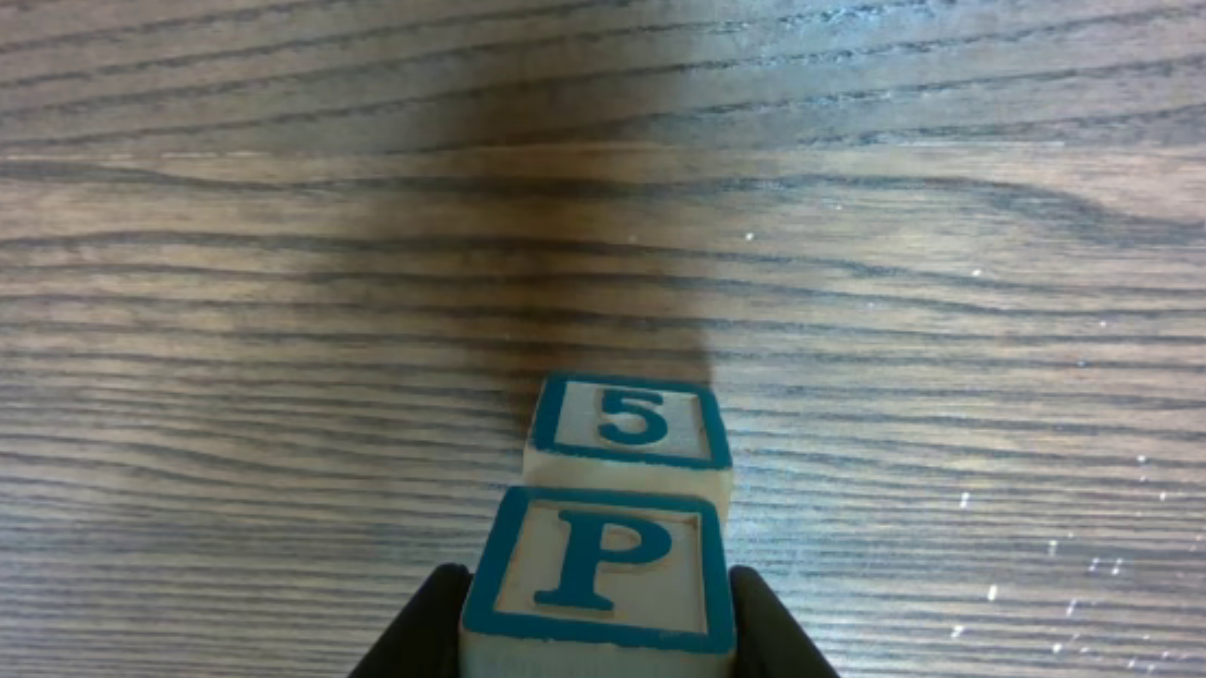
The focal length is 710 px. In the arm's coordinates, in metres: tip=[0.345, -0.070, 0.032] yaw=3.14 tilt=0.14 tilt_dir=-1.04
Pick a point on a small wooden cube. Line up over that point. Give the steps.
Small wooden cube: pixel (598, 622)
Going straight down, the gripper lands at: (570, 609)
Error right in the picture ≈ 0.005 m
Error up in the picture ≈ 0.011 m
Picture right, in the arm's axes = (cos(yaw), sin(yaw)) = (cos(3.14), sin(3.14)) = (-1.000, 0.002)
Picture up, in the arm's axes = (-sin(yaw), cos(yaw)) = (-0.002, -1.000)
Move = error right × picture right + error up × picture up = 0.005 × (-1.000, 0.002) + 0.011 × (-0.002, -1.000) = (-0.005, -0.011) m
New position = tip + move = (0.345, -0.070) + (-0.005, -0.011) = (0.340, -0.081) m
Length of the move = √((-0.005)² + (-0.011)²) = 0.012 m
Lined up already (within 0.02 m)? 0.012 < 0.02, so yes
